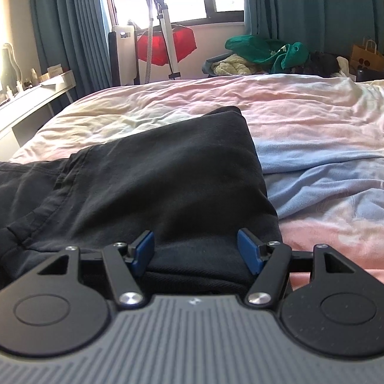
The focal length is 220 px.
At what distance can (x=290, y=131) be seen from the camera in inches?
12.79

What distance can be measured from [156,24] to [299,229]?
51.32 inches

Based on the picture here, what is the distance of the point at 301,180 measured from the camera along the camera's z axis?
0.233 metres

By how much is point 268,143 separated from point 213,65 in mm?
1251

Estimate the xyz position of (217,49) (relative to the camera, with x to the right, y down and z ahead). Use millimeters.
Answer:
(187, -1060, 1382)

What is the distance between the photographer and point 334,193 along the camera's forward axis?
0.699ft

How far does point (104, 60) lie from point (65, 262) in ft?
6.164

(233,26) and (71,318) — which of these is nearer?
(71,318)

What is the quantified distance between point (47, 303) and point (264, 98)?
0.513 metres

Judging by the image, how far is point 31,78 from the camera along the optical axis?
129.0cm

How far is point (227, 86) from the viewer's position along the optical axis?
505 mm

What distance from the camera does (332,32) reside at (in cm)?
105.1

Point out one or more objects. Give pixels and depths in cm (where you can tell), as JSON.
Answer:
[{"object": "paper bag", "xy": [368, 57]}, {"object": "black garment", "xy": [162, 165]}, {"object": "white desk", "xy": [15, 112], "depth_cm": 97.7}, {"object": "red cloth", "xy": [184, 43], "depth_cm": 109.9}]

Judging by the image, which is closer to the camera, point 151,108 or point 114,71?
point 151,108

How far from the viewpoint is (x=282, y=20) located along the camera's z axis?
1.108 metres

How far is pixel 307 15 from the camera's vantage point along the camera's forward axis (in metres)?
1.024

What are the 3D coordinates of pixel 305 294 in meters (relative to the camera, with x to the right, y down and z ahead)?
(0.035, 0.032, 0.057)

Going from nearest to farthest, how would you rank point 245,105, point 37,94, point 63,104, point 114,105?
1. point 245,105
2. point 114,105
3. point 37,94
4. point 63,104
